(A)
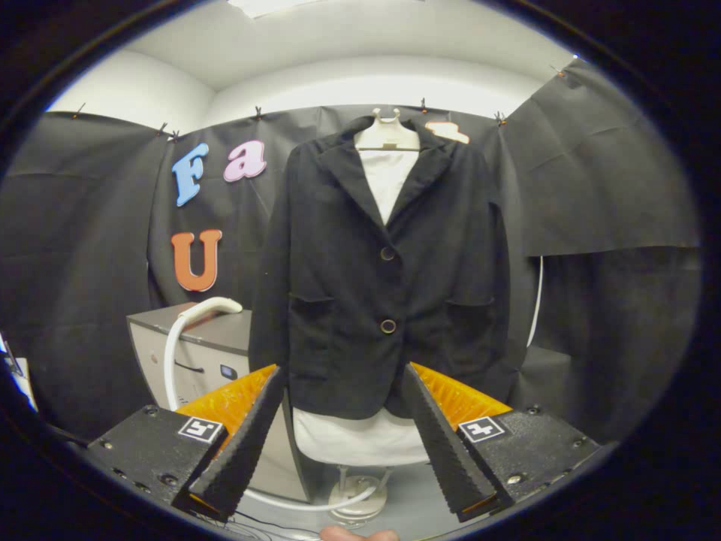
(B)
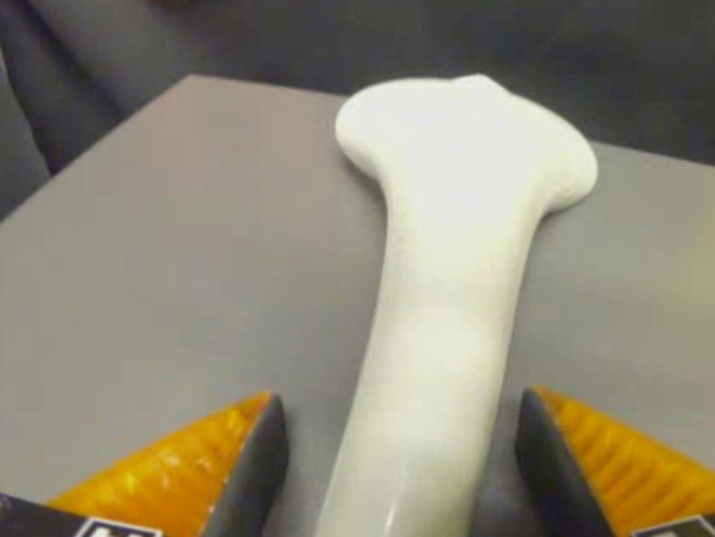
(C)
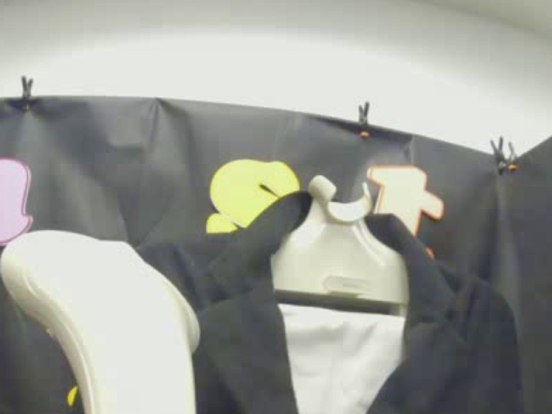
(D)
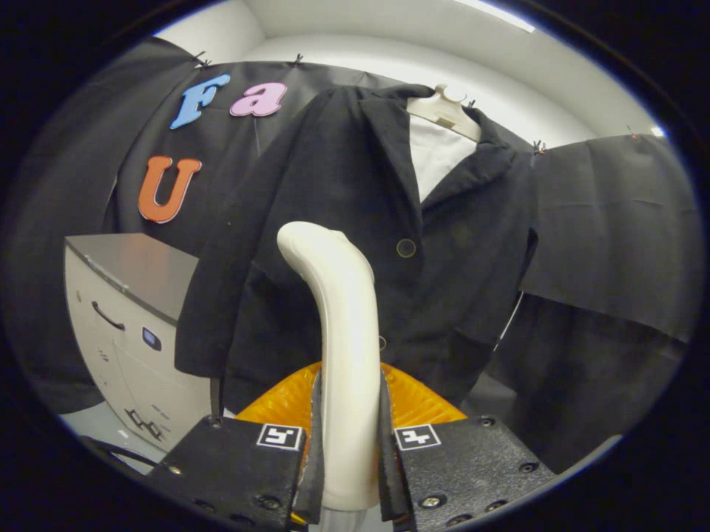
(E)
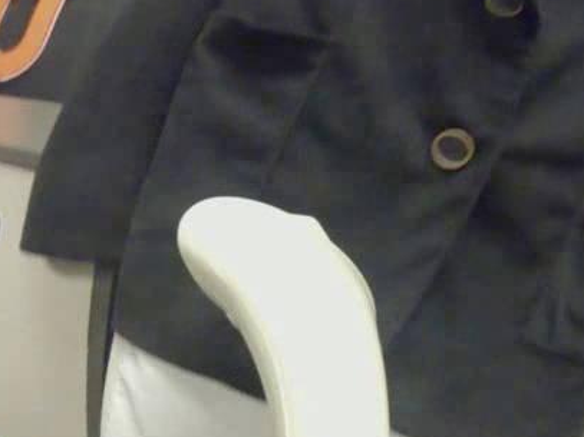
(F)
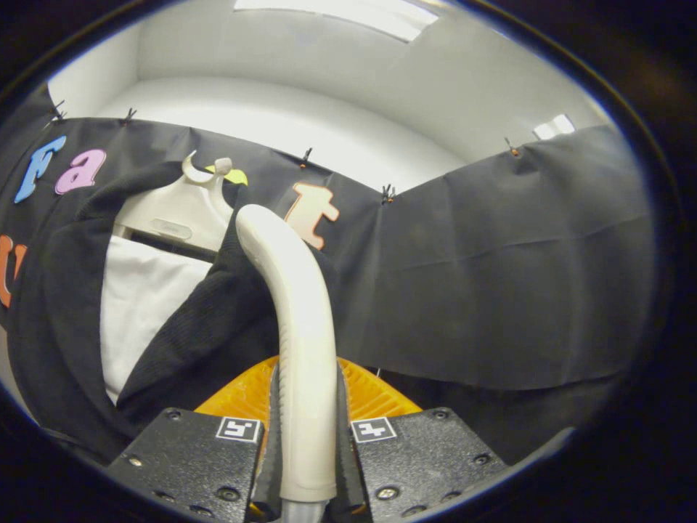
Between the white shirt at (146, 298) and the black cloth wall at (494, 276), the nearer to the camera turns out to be the white shirt.
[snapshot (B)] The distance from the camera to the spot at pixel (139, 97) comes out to 53.4 centimetres.
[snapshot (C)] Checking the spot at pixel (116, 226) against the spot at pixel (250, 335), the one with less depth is the spot at pixel (250, 335).
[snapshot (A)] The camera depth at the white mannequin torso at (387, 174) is 40.1 centimetres.
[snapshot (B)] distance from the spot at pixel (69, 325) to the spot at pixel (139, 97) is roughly 45.9 centimetres
